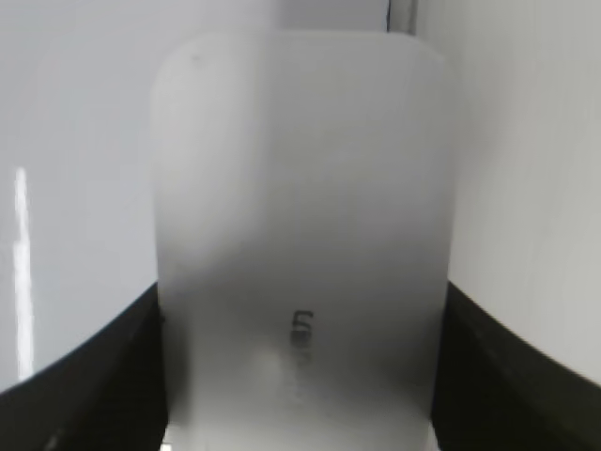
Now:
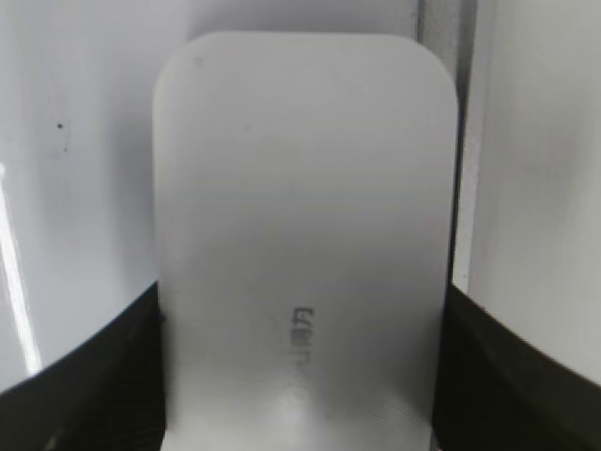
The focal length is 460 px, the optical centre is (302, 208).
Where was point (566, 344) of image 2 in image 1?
[500, 114]
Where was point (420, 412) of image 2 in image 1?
moved
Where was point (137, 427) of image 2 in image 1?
on the gripper
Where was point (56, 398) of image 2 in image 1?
on the gripper
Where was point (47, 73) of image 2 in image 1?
out of view
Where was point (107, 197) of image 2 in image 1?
out of view
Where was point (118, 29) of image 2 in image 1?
out of view
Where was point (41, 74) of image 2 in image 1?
out of view
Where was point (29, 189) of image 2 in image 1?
out of view
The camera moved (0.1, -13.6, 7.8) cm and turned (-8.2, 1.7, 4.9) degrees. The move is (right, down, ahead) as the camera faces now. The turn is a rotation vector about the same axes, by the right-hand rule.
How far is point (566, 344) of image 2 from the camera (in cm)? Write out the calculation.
Match in image 1: (500, 114)
Lens distortion: small
Corrected for the turn = (500, 114) rotated by (8.2, -1.7, -4.9) degrees = (480, 28)
Disparity in y = 28 − 344 = -316 px
Pixels from centre = 28 − 208 = -180 px
Depth = (focal length × move down − pixels from centre × move ahead) / disparity = (460 × (-13.6) − (-180) × 7.8) / (-316) = (-6256 − (-1404)) / (-316) = -4852 / (-316) = 15.4 cm
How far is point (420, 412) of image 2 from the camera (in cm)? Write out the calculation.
Match in image 1: it moved, so can't triangulate
Estimated depth ≈ 10.1 cm
